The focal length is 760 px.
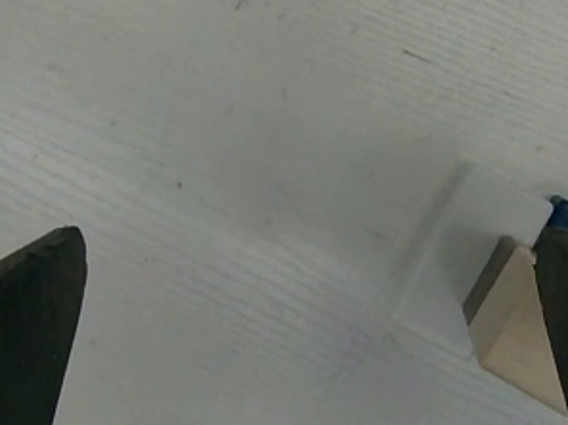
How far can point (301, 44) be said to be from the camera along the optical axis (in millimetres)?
251

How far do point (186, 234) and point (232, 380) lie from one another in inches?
2.11

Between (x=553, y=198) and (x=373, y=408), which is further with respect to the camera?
(x=373, y=408)

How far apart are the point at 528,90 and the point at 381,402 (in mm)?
117

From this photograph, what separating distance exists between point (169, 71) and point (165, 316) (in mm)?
86

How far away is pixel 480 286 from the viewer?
22.8 cm

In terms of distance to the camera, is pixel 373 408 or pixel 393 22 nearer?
pixel 393 22

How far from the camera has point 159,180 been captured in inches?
10.44

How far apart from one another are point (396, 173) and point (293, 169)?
0.115 ft

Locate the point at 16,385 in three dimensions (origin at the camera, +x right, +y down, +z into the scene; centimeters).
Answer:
(-4.1, 2.6, 11.9)

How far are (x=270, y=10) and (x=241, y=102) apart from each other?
3.3 cm

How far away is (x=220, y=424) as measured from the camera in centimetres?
27.5

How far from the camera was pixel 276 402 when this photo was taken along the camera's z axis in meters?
0.271

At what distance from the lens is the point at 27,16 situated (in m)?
0.263

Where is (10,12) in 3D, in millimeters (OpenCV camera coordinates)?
(-96, -71, 264)

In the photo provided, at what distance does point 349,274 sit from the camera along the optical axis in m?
0.260

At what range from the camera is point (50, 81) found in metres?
0.266

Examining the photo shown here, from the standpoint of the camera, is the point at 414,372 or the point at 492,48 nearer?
the point at 492,48

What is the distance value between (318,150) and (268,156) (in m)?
0.017

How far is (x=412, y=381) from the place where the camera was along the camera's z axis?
26.3 centimetres

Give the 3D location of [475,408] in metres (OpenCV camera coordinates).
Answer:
(0.065, 0.066, 0.261)
